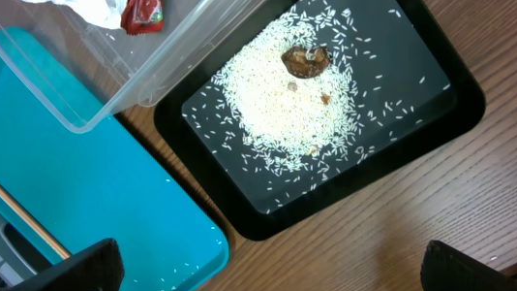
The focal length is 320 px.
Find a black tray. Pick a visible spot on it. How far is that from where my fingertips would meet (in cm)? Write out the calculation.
Where the fingertips would meet: at (269, 257), depth ≈ 9.5 cm
Black tray: at (248, 194), depth ≈ 37.9 cm
Forward = object depth - fingertip depth = 37.9 - 9.5 = 28.4 cm
Right of the fingertips ≈ -2.6 cm
Down from the fingertips ≈ 2.9 cm
Straight-line distance = √(forward² + right² + down²) = √(28.4² + (-2.6)² + 2.9²) = 28.7 cm
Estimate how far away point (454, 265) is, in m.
0.079
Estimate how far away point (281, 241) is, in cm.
39.0
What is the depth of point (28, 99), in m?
0.425
